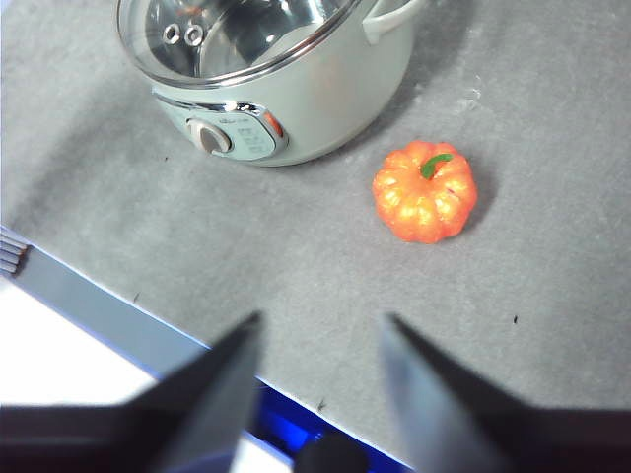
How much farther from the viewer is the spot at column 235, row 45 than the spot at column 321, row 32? 0.170 metres
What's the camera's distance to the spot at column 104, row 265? 0.473 metres
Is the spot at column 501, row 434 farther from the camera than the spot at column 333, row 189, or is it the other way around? The spot at column 333, row 189
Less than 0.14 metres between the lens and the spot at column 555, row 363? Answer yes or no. No
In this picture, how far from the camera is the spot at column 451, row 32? 0.444 metres
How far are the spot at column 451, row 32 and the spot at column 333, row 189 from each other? 0.198 metres
